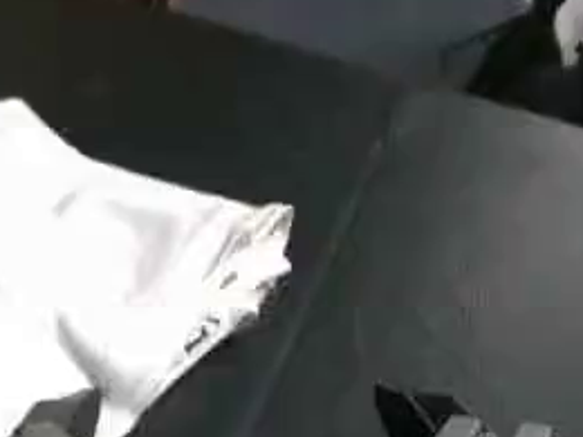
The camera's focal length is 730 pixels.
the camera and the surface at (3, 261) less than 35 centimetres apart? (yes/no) Yes.
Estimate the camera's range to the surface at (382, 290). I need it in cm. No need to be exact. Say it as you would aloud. Thirty-one centimetres.
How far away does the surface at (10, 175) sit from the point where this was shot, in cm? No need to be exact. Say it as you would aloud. Twenty-nine centimetres.
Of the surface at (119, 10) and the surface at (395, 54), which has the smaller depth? The surface at (119, 10).
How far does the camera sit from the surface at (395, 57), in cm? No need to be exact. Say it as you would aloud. Three hundred twenty centimetres.
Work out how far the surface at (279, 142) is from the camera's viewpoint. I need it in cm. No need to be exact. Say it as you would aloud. Forty-two centimetres.
